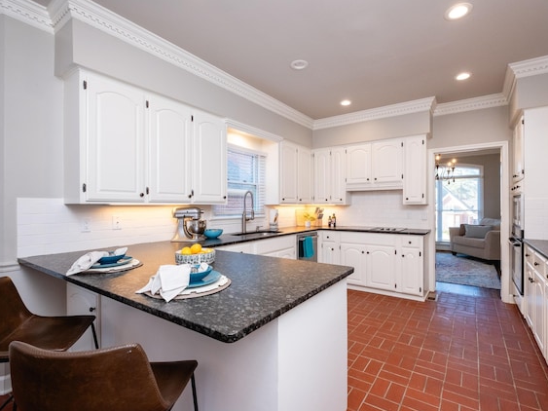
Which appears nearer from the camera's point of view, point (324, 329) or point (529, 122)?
point (324, 329)

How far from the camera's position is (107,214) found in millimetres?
2522

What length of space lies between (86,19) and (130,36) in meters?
0.32

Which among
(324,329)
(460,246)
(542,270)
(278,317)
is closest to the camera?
(278,317)

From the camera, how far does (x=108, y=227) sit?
2.53m

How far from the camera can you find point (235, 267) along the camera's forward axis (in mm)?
1688

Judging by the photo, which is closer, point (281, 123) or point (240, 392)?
point (240, 392)

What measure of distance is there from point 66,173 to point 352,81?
2.99 metres

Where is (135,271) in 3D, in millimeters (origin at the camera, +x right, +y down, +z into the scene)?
(-784, 375, 1634)

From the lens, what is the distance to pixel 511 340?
248 cm

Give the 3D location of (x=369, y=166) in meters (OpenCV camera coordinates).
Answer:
(1.48, -0.61, 4.25)

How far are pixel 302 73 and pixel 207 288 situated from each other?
106 inches

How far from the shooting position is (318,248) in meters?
4.34

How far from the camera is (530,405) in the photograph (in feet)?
5.52

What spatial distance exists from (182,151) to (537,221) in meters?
3.64

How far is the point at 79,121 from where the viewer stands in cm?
213

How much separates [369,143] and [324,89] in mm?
1238

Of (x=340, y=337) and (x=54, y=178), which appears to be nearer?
(x=340, y=337)

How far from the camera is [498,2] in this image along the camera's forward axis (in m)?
1.94

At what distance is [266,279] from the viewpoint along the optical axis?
1404 mm

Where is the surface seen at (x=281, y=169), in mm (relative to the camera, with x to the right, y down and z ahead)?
(125, -525, 4125)

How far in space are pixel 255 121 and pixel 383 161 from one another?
6.49 ft

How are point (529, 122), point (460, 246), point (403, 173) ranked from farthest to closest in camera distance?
1. point (460, 246)
2. point (403, 173)
3. point (529, 122)
